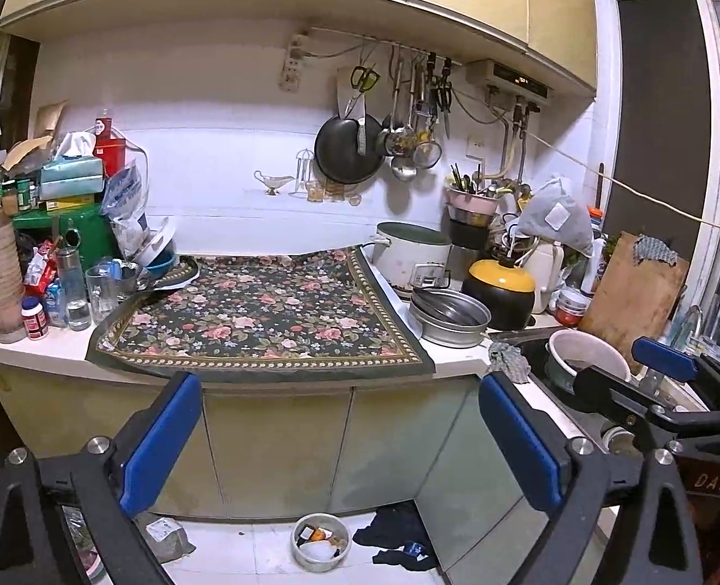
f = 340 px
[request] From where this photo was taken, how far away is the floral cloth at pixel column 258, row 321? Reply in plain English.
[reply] Seen from the camera, the floral cloth at pixel column 258, row 321 lies at a depth of 31.7 inches.
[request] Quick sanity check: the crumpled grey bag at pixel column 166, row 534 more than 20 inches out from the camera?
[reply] yep
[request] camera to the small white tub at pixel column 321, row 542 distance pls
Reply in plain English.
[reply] Along the camera's viewing axis, the small white tub at pixel column 321, row 542 is 33.2 inches out.
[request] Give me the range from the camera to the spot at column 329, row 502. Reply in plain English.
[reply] The depth of the spot at column 329, row 502 is 38.2 inches.
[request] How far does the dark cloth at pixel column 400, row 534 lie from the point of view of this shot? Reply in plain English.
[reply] By my estimate, the dark cloth at pixel column 400, row 534 is 38.8 inches from the camera.
